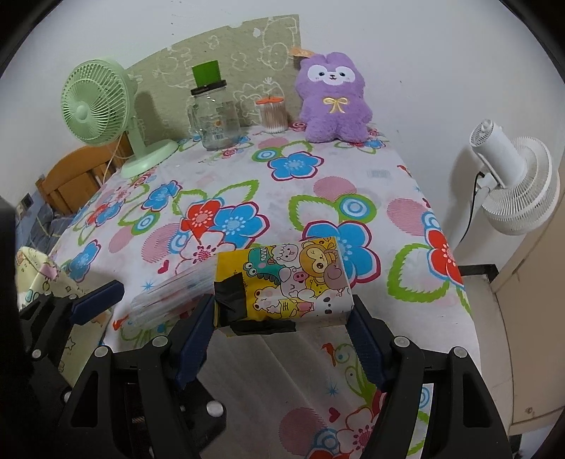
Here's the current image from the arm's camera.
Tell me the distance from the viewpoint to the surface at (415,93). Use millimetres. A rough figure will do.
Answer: 360
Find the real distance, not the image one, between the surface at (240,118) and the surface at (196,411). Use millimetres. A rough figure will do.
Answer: 573
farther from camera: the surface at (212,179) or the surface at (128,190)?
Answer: surface at (128,190)
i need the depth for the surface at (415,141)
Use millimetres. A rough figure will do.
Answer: 454
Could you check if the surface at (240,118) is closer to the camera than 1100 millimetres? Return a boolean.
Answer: true
